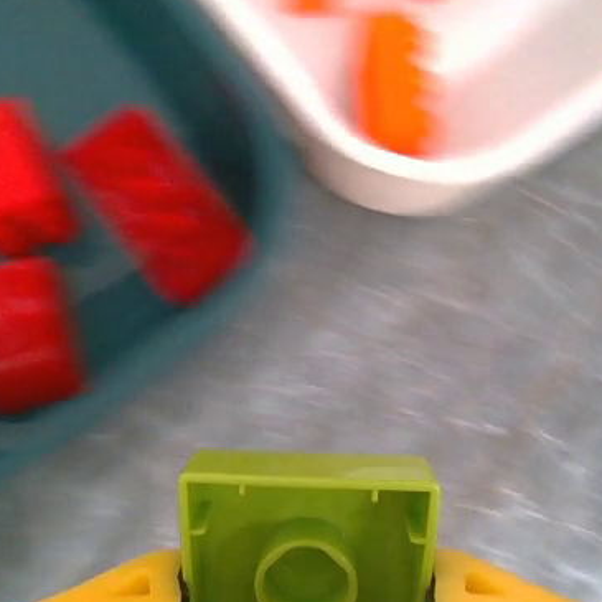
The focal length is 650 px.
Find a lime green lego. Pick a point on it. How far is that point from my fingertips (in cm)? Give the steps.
Where the fingertips would meet: pixel (305, 589), depth ≈ 9.4 cm
Lime green lego: pixel (307, 550), depth ≈ 8.1 cm
Ahead = object depth - fingertip depth = 8.1 - 9.4 = -1.3 cm
Right of the fingertips ≈ 0.0 cm
Down from the fingertips ≈ -1.0 cm
Total distance = sqrt(ahead^2 + right^2 + down^2) = sqrt((-1.3)^2 + 0.0^2 + (-1.0)^2) = 1.6 cm
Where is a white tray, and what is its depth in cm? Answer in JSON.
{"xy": [548, 38], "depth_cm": 25.2}
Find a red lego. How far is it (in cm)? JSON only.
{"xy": [17, 360], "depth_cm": 21.4}
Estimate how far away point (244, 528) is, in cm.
8.1
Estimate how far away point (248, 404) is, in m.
0.234
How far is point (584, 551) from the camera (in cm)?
22.7
